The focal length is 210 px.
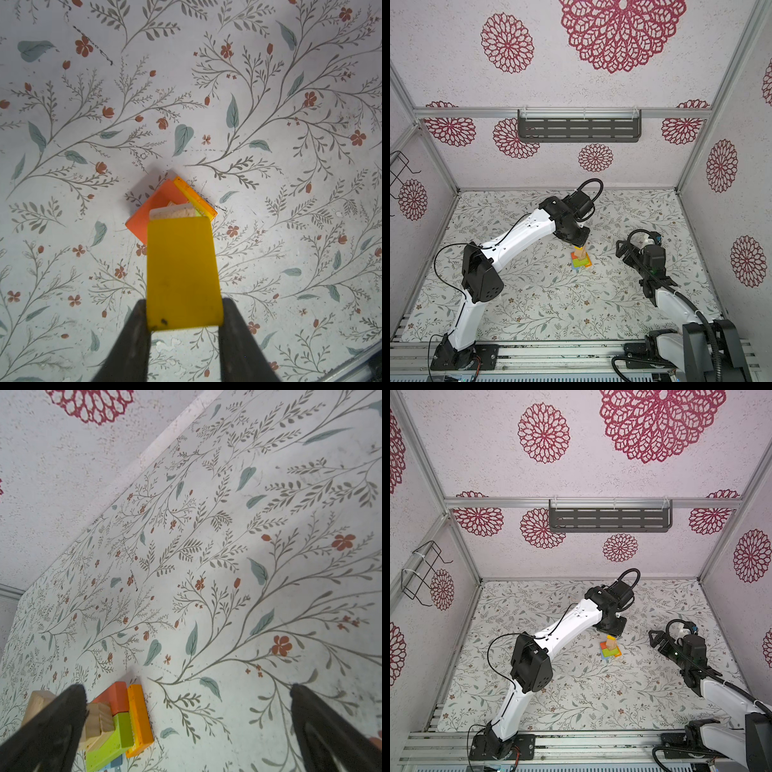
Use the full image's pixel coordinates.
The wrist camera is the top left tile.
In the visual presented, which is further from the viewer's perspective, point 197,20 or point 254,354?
point 197,20

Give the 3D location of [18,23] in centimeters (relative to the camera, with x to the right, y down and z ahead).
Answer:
(-16.1, -14.7, 19.5)

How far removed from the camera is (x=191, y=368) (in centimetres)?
27.0

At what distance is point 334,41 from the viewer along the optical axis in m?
0.238

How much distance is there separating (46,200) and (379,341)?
45.8 cm

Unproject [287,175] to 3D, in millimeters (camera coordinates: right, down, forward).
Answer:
(112, -17, 252)

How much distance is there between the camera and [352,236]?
276 mm

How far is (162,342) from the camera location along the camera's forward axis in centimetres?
26.0

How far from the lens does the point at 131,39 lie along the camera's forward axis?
21.0 centimetres

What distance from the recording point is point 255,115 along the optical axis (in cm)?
23.7

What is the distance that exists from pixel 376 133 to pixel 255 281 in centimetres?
22.1

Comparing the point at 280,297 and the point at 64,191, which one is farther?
the point at 280,297

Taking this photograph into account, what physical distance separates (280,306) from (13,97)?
0.367 metres

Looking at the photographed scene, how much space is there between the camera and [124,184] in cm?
22.8

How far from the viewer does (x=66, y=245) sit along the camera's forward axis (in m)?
0.228

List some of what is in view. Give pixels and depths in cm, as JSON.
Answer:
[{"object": "smooth yellow block", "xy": [181, 261], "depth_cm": 9.0}]

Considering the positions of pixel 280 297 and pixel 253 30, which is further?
pixel 280 297

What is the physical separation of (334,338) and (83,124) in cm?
39.8
